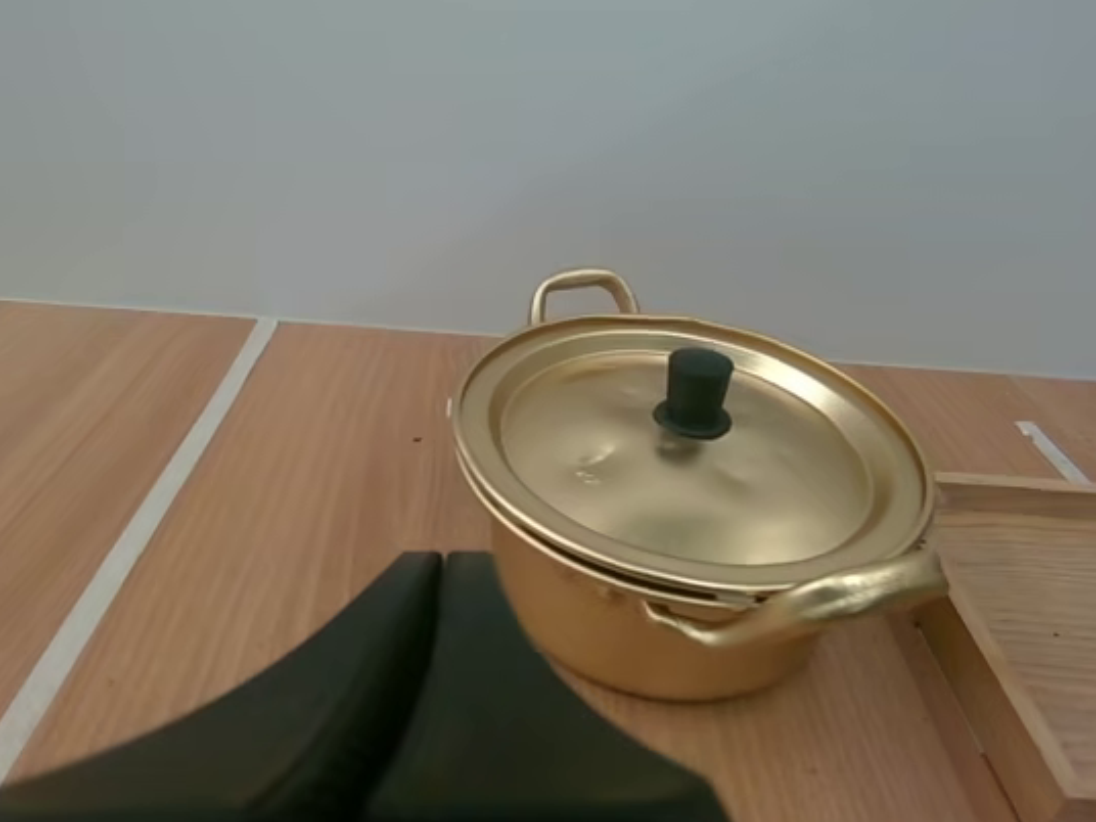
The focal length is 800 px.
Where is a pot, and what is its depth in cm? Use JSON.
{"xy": [706, 497], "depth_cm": 25.6}
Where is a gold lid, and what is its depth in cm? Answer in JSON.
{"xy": [814, 487], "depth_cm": 26.6}
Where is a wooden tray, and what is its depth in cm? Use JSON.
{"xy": [1052, 630], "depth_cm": 30.6}
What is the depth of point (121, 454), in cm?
37.1
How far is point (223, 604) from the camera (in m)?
0.298
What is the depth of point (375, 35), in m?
0.409
